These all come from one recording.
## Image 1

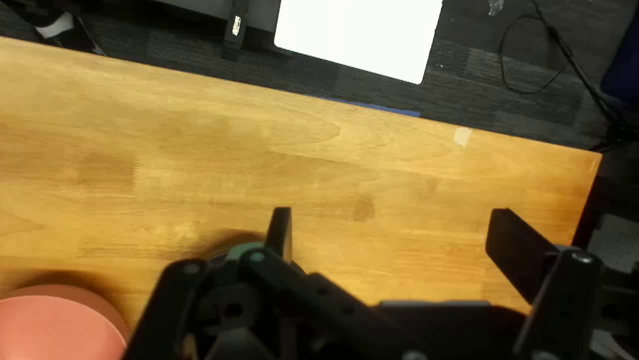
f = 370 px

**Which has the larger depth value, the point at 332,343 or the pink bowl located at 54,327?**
The pink bowl located at 54,327 is further away.

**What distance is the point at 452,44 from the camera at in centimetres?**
I'd estimate 135.2 centimetres.

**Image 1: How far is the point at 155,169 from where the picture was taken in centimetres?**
I'd estimate 40.9 centimetres.

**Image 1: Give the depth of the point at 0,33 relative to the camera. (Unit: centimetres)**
The depth is 102.7 centimetres.

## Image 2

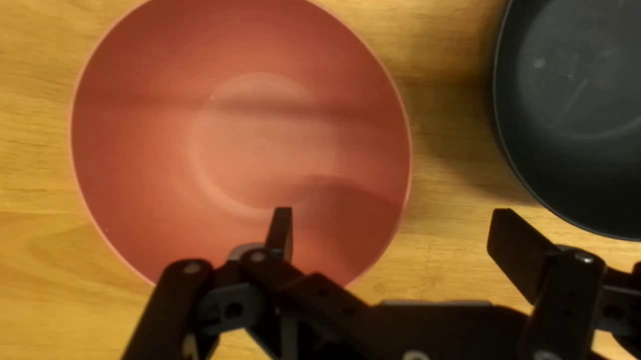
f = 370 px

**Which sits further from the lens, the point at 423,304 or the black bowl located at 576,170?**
The black bowl located at 576,170 sits farther back.

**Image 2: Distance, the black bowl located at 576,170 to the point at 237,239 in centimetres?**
About 21.2 centimetres, straight-line.

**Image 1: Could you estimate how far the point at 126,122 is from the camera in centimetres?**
39.0 centimetres.

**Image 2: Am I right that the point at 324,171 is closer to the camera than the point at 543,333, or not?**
nope

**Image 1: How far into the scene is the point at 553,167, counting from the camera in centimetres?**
Maybe 54.7 centimetres.

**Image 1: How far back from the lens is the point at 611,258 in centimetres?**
It's roughly 140.7 centimetres from the lens.

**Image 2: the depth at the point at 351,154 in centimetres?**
I'd say 22.6 centimetres.

